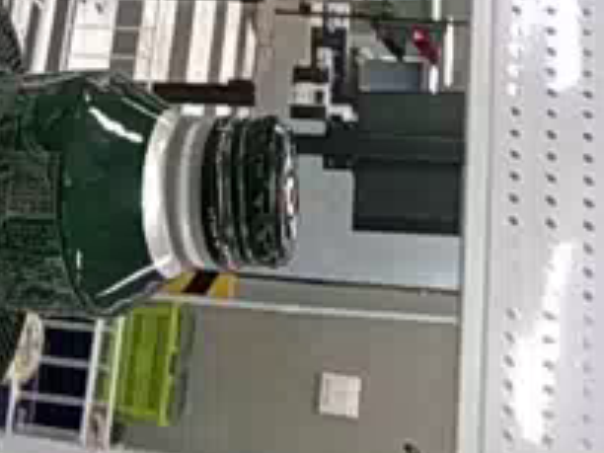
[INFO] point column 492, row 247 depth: 46.1 cm
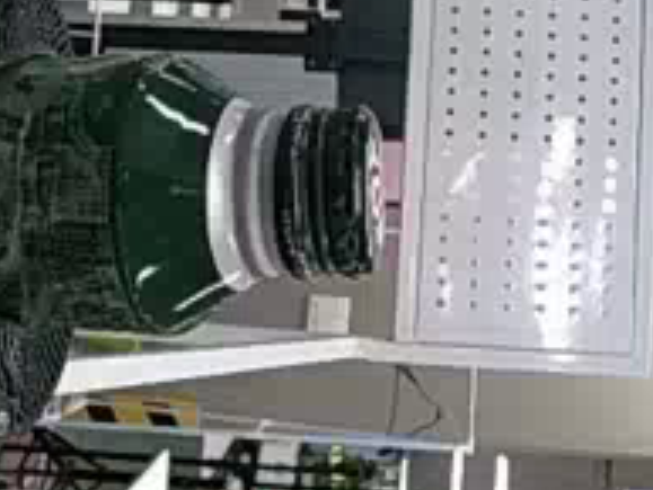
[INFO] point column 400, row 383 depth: 221.6 cm
